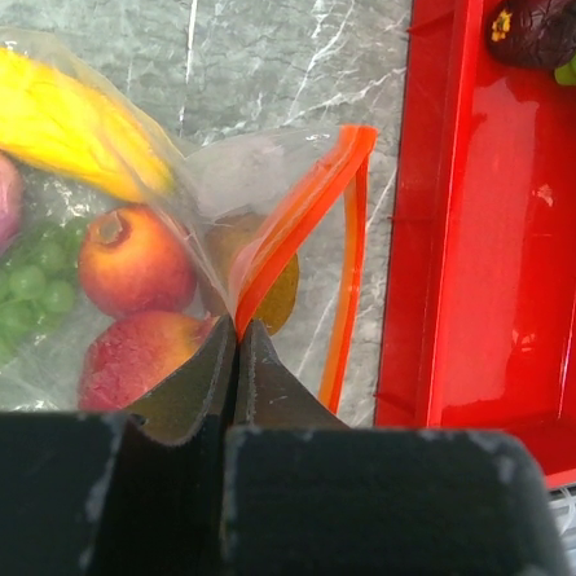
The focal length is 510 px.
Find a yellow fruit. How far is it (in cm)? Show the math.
Pixel: (29, 109)
Opposite edges: (36, 166), (79, 81)
Size in pixels = √((79 − 36)² + (166 − 81)²) = 95 px
Real size ≈ 4.7 cm
Depth = focal length × real size / size in pixels = 510 × 4.7 / 95 = 25.2 cm
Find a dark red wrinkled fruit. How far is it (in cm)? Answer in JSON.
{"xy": [532, 33], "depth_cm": 39.1}
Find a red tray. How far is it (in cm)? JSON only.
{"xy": [530, 253], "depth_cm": 49.2}
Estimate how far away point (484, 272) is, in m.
0.47
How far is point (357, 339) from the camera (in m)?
0.41
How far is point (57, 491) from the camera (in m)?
0.03
